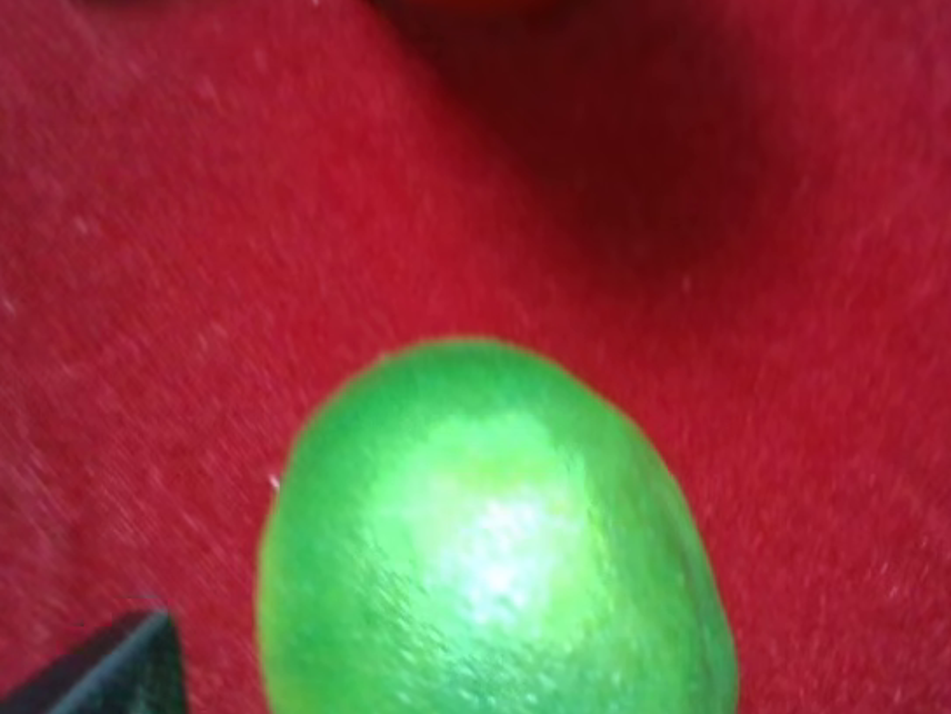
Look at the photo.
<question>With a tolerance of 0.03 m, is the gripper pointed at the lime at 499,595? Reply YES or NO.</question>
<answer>YES</answer>
